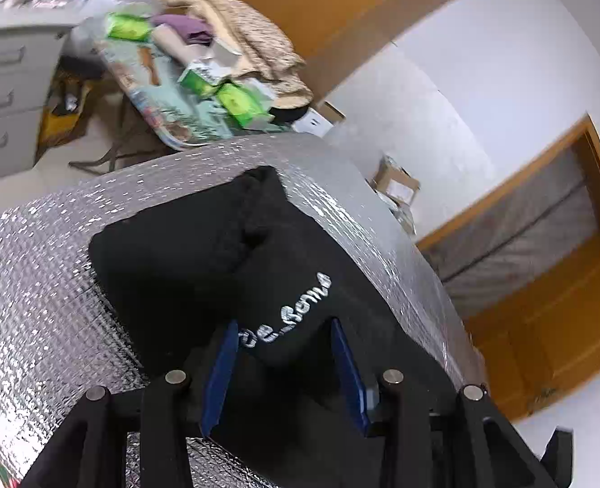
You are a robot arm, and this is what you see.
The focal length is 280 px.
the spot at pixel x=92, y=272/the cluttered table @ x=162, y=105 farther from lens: The cluttered table @ x=162, y=105
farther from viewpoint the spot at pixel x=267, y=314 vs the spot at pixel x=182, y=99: The spot at pixel x=182, y=99
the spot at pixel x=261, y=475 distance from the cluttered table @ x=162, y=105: 22.6in
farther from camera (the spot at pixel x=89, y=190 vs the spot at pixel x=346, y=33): The spot at pixel x=346, y=33
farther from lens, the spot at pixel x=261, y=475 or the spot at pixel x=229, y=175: The spot at pixel x=229, y=175
